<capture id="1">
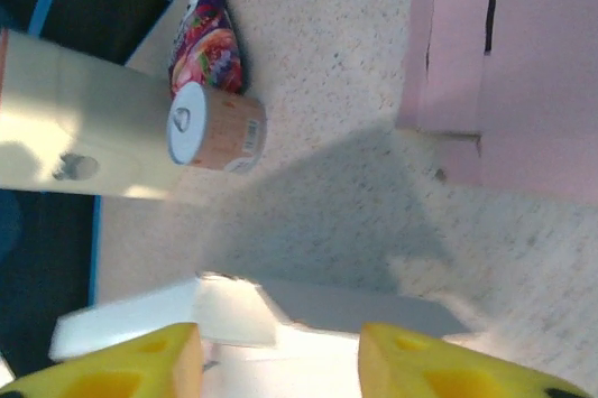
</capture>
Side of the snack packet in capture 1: left.
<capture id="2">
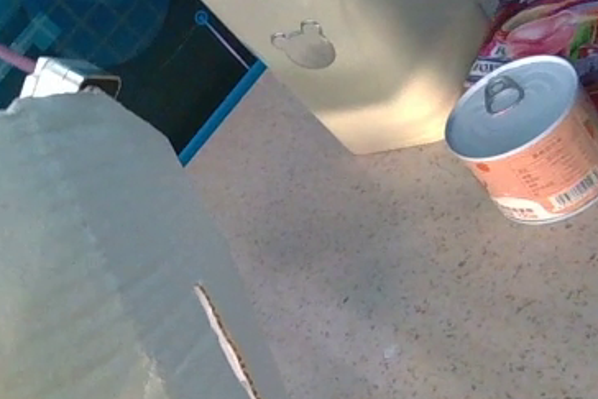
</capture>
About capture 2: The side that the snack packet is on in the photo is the right.
